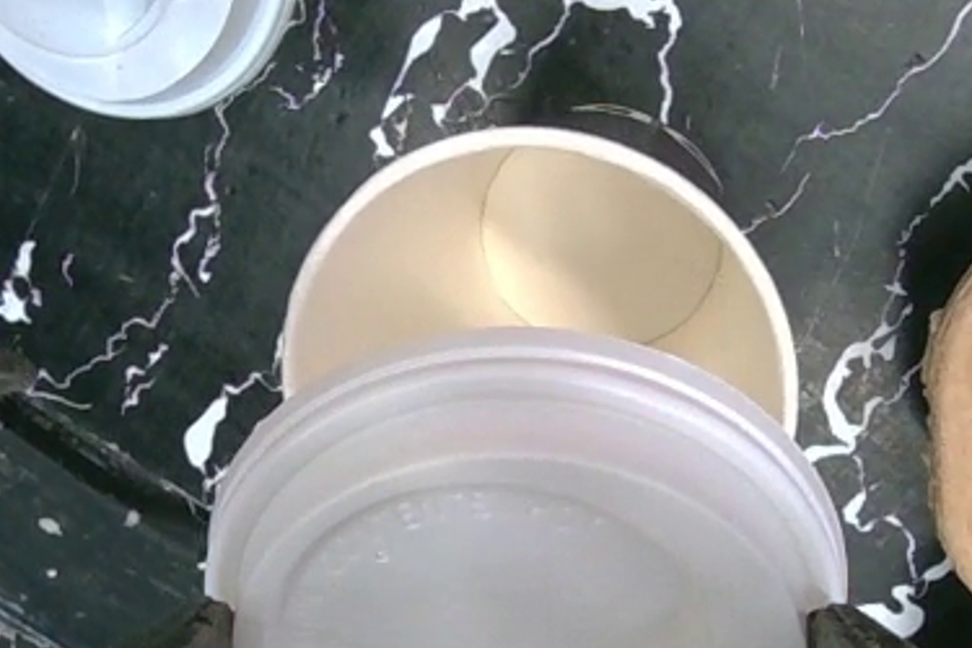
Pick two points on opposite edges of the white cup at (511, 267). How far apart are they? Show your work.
True size ≈ 7.5 cm
Endpoints: (309, 252), (775, 288)
Size in pixels = √((775 − 309)² + (288 − 252)²) = 467 px
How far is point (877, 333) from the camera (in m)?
0.290
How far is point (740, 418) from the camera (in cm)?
14.1
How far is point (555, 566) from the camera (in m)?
0.140
